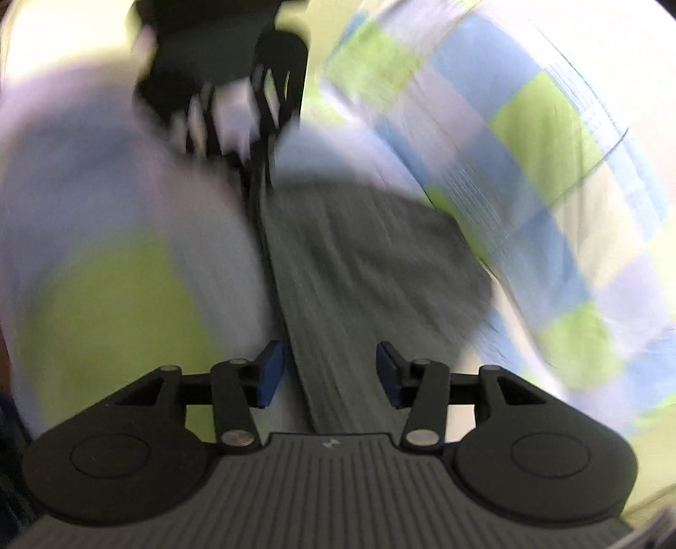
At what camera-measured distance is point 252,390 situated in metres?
0.086

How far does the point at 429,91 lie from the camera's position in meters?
0.472

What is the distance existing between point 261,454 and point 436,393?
0.150 feet

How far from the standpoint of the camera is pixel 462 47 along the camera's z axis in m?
0.405

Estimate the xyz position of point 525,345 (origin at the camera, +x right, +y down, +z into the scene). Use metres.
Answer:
(0.311, 0.109, 0.439)

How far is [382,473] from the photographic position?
48 millimetres

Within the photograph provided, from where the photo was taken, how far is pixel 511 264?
49.7cm

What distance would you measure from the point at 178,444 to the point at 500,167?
0.550 m

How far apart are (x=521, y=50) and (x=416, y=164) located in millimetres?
297

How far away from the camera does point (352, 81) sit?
0.524m

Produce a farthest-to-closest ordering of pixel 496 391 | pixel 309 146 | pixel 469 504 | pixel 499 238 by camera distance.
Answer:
pixel 499 238 → pixel 309 146 → pixel 496 391 → pixel 469 504

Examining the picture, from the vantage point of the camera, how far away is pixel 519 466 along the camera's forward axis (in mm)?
45

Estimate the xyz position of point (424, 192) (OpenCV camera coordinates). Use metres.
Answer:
(0.161, -0.150, 0.530)

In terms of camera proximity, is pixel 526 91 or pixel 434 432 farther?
pixel 526 91

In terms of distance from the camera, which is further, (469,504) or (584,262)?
(584,262)

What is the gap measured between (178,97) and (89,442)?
0.629 feet

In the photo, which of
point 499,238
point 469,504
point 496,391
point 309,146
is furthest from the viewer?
point 499,238

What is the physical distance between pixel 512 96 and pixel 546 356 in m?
0.466

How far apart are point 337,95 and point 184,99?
0.448 m

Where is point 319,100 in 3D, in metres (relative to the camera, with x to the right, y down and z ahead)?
(-0.022, -0.291, 0.467)

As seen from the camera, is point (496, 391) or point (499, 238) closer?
point (496, 391)

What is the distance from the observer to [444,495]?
0.138 feet

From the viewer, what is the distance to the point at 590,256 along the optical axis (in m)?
0.402
